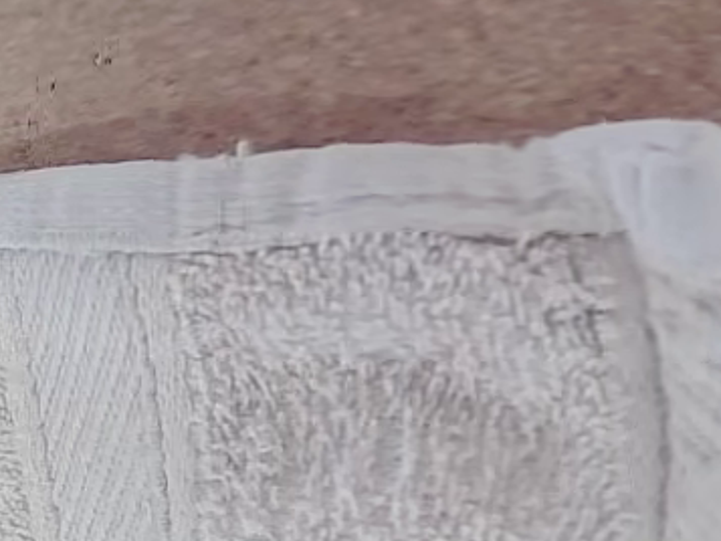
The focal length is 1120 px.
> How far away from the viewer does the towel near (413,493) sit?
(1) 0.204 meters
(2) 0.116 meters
2
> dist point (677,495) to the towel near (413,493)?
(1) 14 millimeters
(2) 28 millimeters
2
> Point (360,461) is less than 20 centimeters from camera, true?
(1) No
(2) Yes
2
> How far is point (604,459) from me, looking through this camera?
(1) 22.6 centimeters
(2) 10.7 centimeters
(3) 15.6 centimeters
2
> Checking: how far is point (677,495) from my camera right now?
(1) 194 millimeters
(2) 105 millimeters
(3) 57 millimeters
2
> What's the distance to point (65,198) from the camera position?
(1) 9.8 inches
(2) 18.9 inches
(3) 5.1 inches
3
